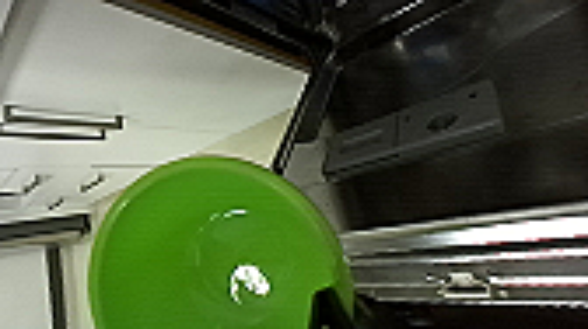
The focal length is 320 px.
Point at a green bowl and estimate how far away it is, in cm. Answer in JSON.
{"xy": [211, 253], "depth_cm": 20.1}
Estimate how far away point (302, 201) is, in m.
0.16
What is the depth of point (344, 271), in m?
0.12
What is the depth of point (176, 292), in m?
0.19
